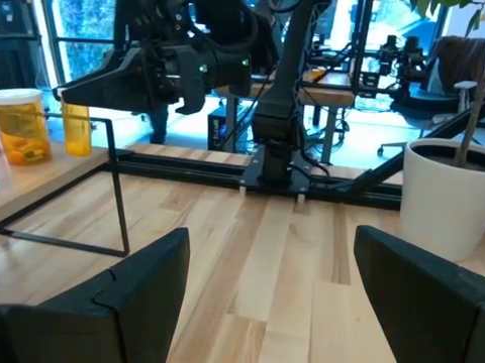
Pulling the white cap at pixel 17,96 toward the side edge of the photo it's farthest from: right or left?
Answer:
right
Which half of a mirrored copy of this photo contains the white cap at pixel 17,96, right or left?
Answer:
right
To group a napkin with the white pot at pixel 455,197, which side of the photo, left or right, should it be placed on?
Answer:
right
